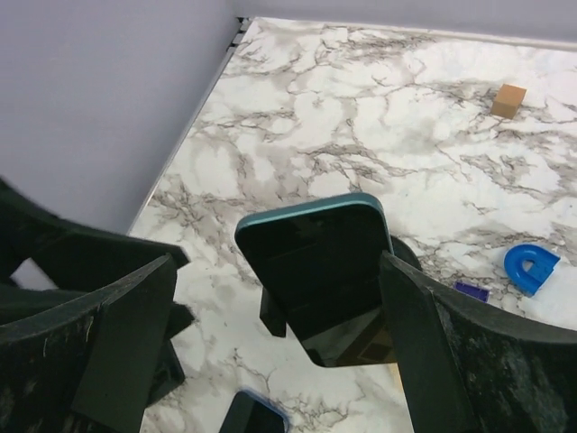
Prompt: Estimate how far from the lens pixel x=242, y=259 is. (in inches) Number only.
Response: 18.3

Prompt: Estimate how far from the lens pixel x=486, y=290 is. (in inches) Number only.
Response: 13.9

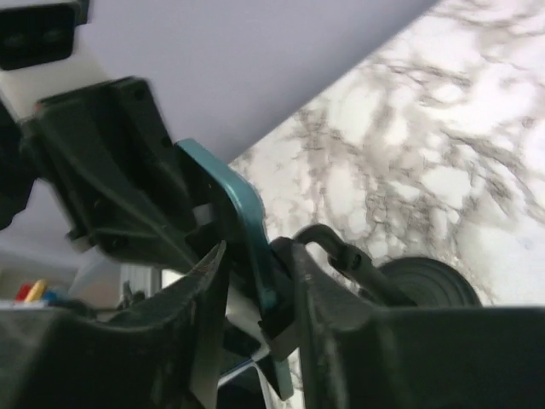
Prompt: Estimate how far from the lens pixel x=170, y=337 is. (in inches) Number only.
Response: 3.0

Prompt: Estimate how far from the lens pixel x=249, y=83 is. (in inches) Number only.
Response: 21.7

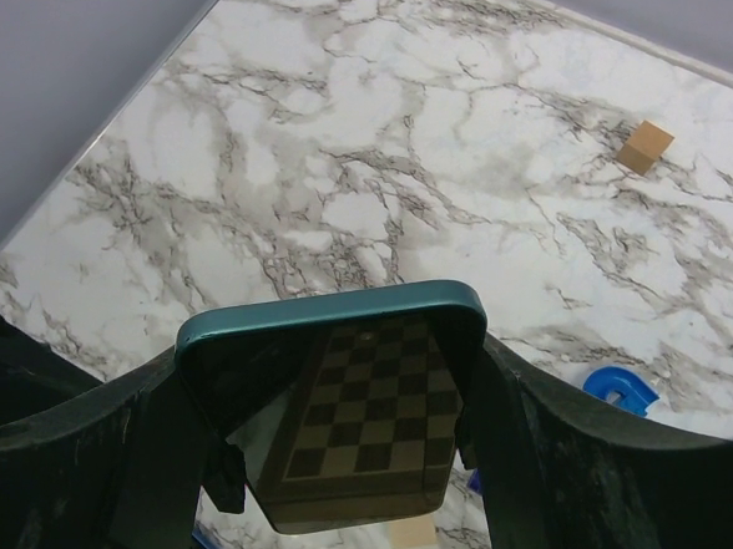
Prompt: Estimate how far from the lens pixel x=475, y=9 is. (in inches) Number only.
Response: 17.5

Prompt: Estimate how far from the lens pixel x=647, y=301 is. (in inches) Number only.
Response: 13.8

